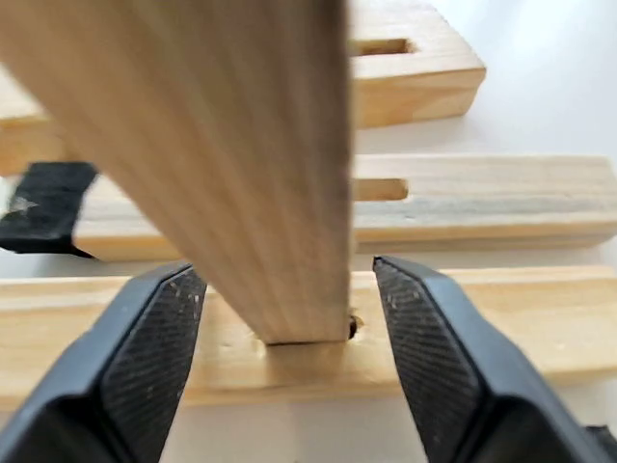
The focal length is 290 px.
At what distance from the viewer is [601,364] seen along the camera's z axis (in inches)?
3.73

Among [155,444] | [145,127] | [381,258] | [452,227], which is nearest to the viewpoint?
[145,127]

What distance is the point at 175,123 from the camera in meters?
0.034

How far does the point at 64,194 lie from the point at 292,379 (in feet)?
0.418

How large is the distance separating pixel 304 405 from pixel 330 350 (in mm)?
21

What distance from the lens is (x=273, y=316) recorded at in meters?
0.078

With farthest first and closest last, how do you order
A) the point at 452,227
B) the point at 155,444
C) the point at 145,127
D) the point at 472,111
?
the point at 472,111
the point at 452,227
the point at 155,444
the point at 145,127

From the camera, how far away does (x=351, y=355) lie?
97 mm

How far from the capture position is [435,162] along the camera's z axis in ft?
0.461

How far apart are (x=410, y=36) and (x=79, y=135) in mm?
199

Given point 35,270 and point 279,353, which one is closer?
point 279,353

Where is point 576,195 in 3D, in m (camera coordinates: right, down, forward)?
(0.125, -0.024, 0.133)

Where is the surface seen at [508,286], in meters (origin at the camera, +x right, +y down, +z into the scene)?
(0.075, 0.014, 0.107)

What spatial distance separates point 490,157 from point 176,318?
0.154 m

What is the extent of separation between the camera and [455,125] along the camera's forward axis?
0.170 m

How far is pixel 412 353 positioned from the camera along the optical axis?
0.073 meters

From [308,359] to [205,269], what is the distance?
0.052 meters

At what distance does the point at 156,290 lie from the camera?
0.069m

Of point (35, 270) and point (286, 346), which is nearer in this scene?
point (286, 346)

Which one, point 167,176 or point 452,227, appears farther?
point 452,227

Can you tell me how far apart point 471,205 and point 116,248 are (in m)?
0.155

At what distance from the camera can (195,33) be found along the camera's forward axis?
26 mm

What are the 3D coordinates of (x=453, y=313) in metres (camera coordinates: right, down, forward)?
(0.032, 0.014, 0.061)
